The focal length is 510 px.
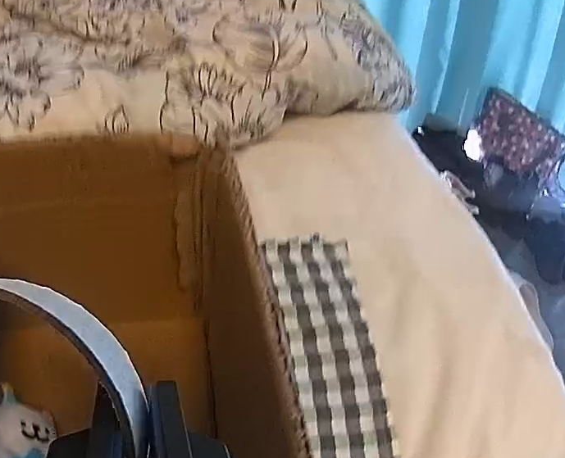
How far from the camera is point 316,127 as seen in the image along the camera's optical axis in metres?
0.555

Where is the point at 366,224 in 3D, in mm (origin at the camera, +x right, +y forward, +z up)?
(76, 447, 4)

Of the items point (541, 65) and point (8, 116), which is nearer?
point (8, 116)

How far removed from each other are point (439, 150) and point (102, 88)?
146.6cm

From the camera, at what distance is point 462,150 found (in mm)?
1747

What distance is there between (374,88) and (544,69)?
1.498 meters

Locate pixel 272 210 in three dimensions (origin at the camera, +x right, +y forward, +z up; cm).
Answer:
(-0.8, 44.2, 1.6)

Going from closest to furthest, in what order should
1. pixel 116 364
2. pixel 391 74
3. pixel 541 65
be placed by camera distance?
pixel 116 364 → pixel 391 74 → pixel 541 65

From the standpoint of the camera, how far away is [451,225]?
46.7cm

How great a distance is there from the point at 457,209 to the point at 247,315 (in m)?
0.352

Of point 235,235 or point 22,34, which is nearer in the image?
point 235,235

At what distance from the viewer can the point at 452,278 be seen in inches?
16.33

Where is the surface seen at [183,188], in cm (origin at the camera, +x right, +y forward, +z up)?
(-5.3, 26.8, 2.2)

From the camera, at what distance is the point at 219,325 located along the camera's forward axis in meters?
0.272

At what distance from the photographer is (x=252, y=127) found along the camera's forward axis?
0.489 metres

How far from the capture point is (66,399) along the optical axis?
10.95 inches

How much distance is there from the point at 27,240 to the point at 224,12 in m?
0.340

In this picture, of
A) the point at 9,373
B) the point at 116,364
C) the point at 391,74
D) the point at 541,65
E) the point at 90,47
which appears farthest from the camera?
the point at 541,65

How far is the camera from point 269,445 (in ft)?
0.531

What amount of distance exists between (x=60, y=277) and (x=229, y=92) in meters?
0.243

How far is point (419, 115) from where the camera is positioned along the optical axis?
1694mm

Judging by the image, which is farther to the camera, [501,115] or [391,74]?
[501,115]

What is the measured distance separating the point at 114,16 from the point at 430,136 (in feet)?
4.705
